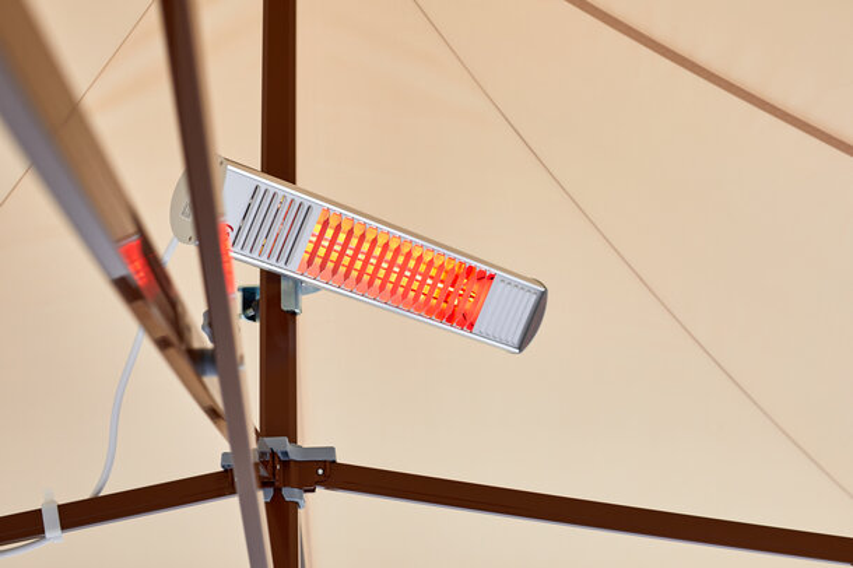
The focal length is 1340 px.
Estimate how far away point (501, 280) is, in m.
1.634
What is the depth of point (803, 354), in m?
2.221
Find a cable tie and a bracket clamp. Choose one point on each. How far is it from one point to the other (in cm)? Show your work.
Cable tie: pixel (51, 518), depth ≈ 163.7 cm
Bracket clamp: pixel (274, 463), depth ≈ 170.4 cm
Gap in the image plane ≈ 27.1 cm
Depth gap = 170.4 - 163.7 = 6.7 cm
Distance = √(gap in the image plane² + depth gap²) = √(27.1² + 6.7²) = 27.9 cm
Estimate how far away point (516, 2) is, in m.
2.237
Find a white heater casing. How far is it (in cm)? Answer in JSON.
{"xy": [294, 223], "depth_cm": 156.8}
